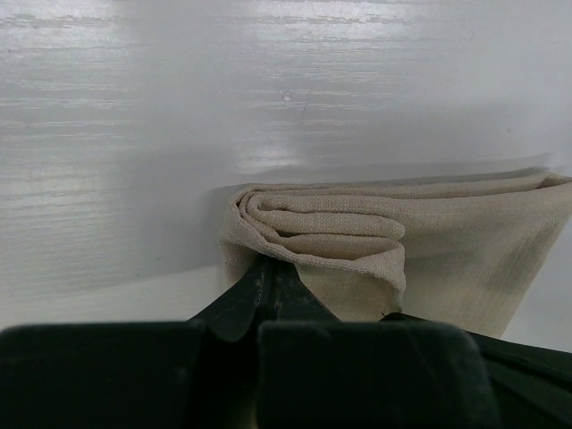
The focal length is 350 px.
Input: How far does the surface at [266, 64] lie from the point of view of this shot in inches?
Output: 4.6
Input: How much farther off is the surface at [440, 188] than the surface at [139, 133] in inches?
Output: 1.7
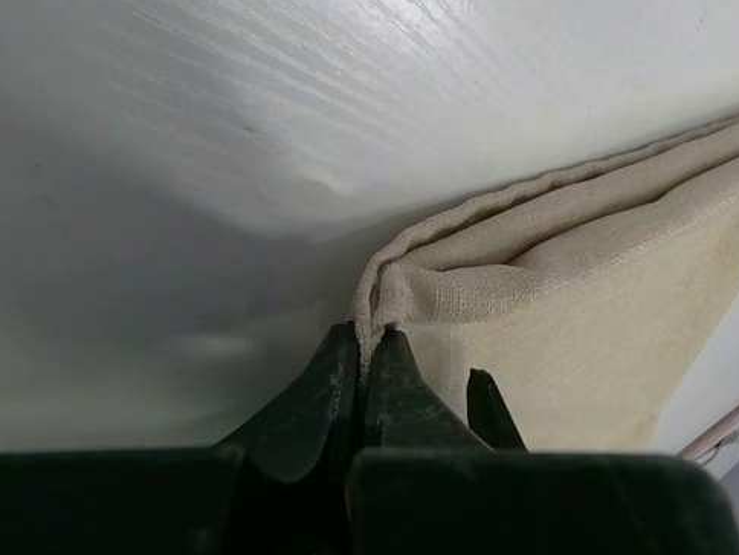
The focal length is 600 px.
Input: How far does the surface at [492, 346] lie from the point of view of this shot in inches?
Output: 8.2
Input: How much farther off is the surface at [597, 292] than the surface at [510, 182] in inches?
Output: 2.2
